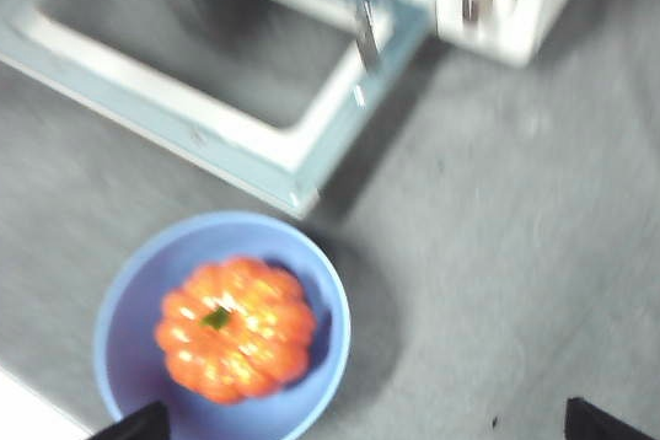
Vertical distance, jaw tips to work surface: 20.5 cm
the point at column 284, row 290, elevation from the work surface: 5.0 cm
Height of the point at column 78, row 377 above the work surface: 0.0 cm
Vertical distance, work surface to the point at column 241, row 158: 4.3 cm
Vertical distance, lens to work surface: 33.0 cm
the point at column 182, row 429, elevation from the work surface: 3.4 cm
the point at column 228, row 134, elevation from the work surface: 4.3 cm
